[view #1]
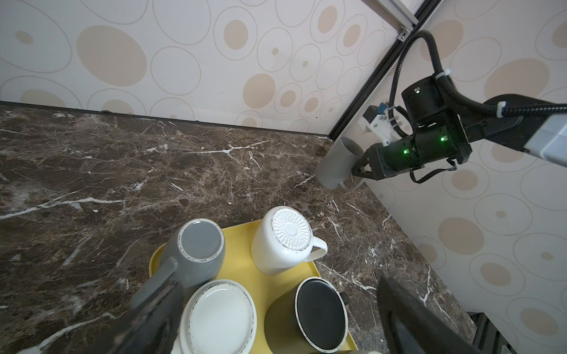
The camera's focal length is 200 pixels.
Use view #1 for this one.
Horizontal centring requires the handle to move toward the right.
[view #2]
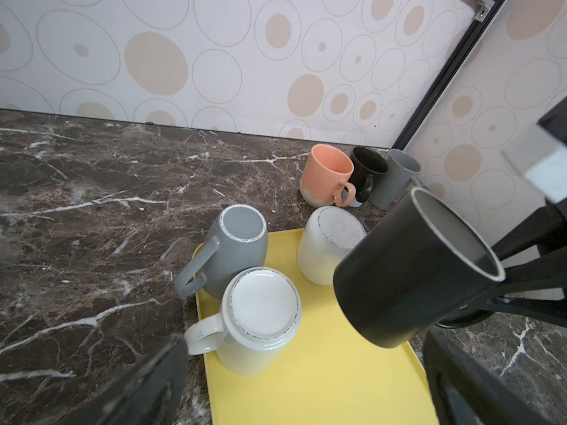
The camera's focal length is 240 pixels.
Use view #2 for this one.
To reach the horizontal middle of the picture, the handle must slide right.
